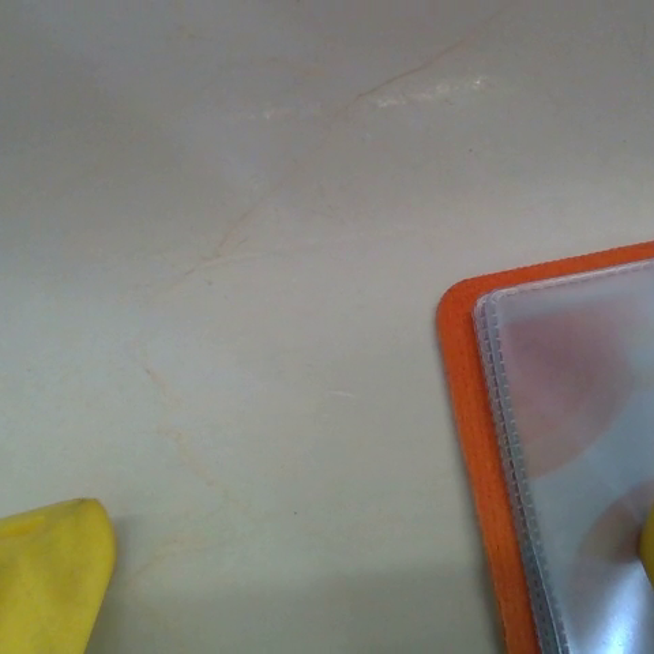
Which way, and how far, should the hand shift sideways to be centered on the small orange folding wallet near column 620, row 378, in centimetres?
4.6 centimetres right
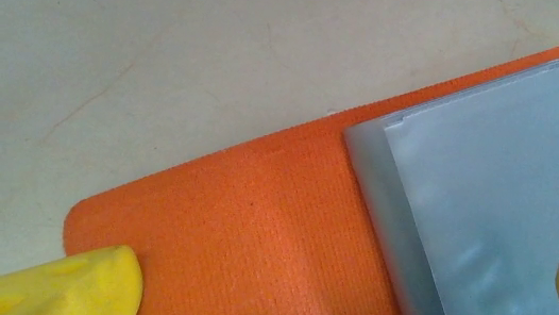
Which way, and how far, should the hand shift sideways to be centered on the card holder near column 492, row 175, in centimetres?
3.9 centimetres right
